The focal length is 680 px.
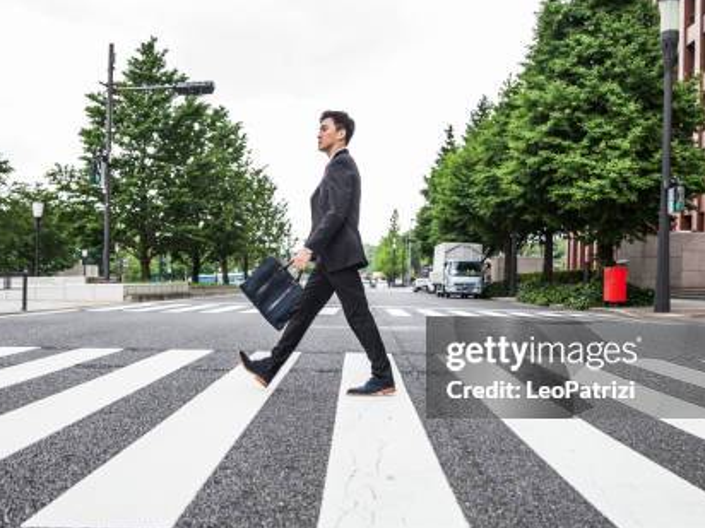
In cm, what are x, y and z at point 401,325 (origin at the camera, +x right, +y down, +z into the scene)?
(92, 117, 1302)

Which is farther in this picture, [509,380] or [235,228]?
[235,228]

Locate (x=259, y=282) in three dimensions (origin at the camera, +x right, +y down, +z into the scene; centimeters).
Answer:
(-73, 15, 530)

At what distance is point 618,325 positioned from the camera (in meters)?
13.4

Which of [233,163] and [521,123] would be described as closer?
[521,123]

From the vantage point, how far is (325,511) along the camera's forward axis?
103 inches

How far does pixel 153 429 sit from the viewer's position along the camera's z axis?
13.0 ft

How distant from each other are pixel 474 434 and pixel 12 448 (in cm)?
253

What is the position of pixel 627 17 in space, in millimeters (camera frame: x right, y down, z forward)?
(9477, -8520, 23643)

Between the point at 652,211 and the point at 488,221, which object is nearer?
the point at 652,211

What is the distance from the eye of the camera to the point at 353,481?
3.02 m

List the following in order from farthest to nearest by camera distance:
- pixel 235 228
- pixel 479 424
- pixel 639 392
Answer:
pixel 235 228, pixel 639 392, pixel 479 424

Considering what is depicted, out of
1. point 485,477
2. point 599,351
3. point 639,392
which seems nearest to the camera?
point 485,477

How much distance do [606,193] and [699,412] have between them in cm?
1789

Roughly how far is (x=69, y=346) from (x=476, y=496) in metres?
6.97

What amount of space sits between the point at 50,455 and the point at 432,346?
20.6 ft

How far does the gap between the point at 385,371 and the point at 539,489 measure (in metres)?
2.25

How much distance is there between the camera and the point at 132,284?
2523 cm

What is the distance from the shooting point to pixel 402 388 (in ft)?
18.5

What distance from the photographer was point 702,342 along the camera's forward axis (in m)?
9.99

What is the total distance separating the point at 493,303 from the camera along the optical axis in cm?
2700

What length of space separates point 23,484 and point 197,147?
115 feet

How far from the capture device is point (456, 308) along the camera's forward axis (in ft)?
69.8
